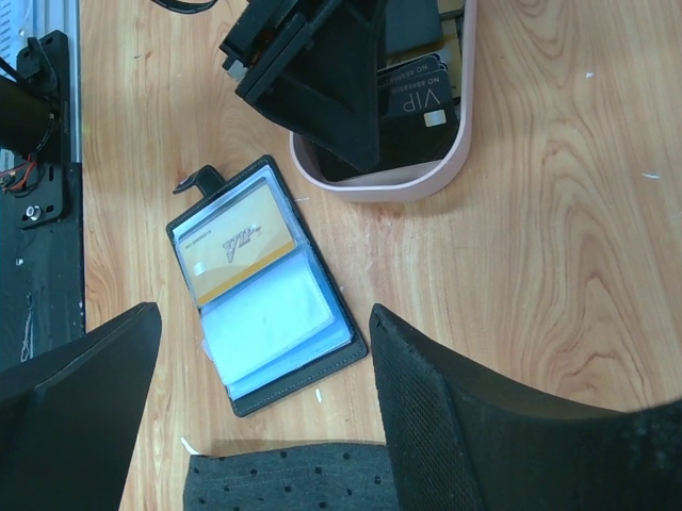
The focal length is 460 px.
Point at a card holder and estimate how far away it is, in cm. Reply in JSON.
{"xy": [283, 338], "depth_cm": 28.9}
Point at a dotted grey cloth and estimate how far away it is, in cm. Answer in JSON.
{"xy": [324, 476], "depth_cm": 28.3}
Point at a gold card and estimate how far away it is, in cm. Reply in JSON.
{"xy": [243, 238], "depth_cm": 32.4}
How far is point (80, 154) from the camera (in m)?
0.437
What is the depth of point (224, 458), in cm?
29.6
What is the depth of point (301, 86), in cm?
21.8
